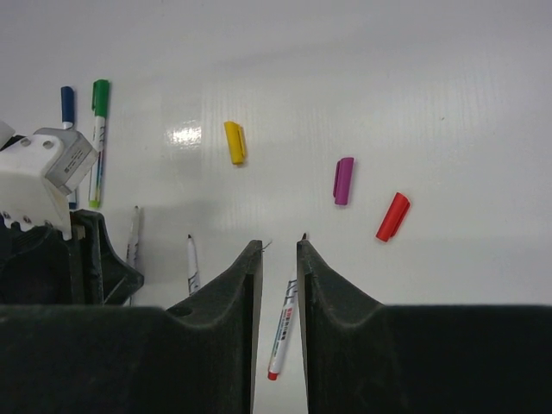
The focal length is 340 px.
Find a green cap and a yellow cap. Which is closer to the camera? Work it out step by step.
Green cap: at (100, 88), depth ≈ 36.8 cm
Yellow cap: at (235, 133), depth ≈ 32.5 cm
Comparison: 32.5 < 36.8
Answer: yellow cap
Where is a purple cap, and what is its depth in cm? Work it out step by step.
Position in the image: (343, 168)
Edges: (339, 204), (346, 157)
Size in the image = √((346 − 339)² + (204 − 157)²) = 48 px
Real size ≈ 4.2 cm
Depth = focal length × real size / size in the image = 340 × 4.2 / 48 = 29.8 cm
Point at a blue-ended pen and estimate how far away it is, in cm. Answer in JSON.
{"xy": [67, 94], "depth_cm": 38.4}
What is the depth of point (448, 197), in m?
0.278
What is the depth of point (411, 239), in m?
0.284
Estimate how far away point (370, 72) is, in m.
0.300
